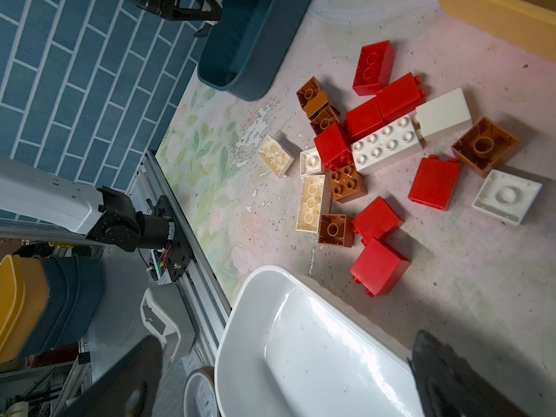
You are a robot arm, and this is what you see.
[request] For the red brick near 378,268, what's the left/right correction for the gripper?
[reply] right 88 mm
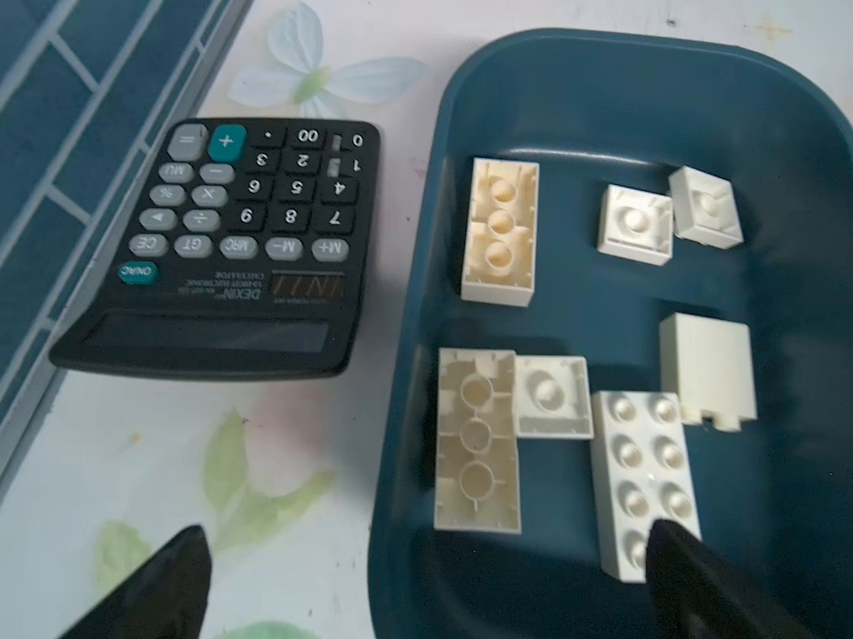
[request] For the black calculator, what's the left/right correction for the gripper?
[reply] left 84 mm
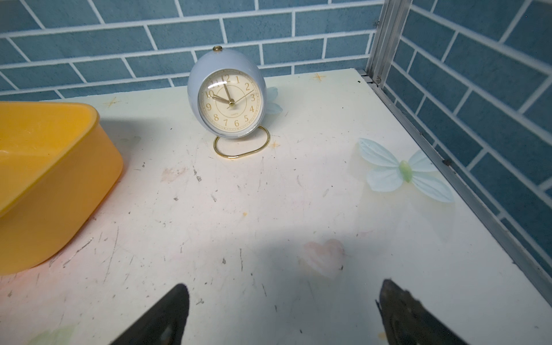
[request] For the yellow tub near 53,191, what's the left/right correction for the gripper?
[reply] left 187 mm
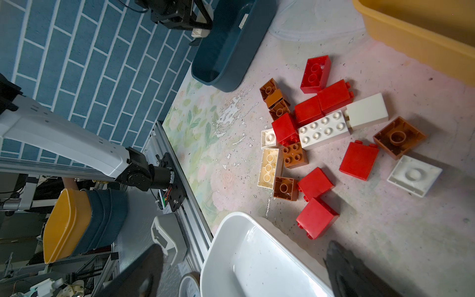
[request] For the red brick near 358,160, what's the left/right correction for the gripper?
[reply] right 148 mm
